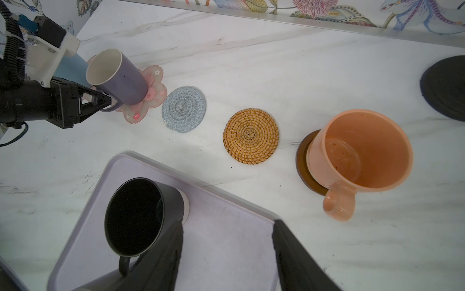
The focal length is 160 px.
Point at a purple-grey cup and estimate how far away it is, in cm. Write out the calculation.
Pixel: (118, 78)
Opposite edges: (98, 89), (136, 68)
Span in the image = sqrt((136 - 98)^2 + (89 - 68)^2) = 43 px
Real span: about 8.5 cm
Distance = focal length * real span / span in the image = 160 * 8.5 / 43 = 31.6 cm
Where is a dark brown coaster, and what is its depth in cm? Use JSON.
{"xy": [302, 160], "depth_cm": 28.1}
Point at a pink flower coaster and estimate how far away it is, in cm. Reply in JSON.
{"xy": [153, 98], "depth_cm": 39.9}
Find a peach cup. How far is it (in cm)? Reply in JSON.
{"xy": [359, 153], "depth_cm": 25.2}
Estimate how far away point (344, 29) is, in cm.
36.7
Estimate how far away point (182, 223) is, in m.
0.287
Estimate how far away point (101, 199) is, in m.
0.342
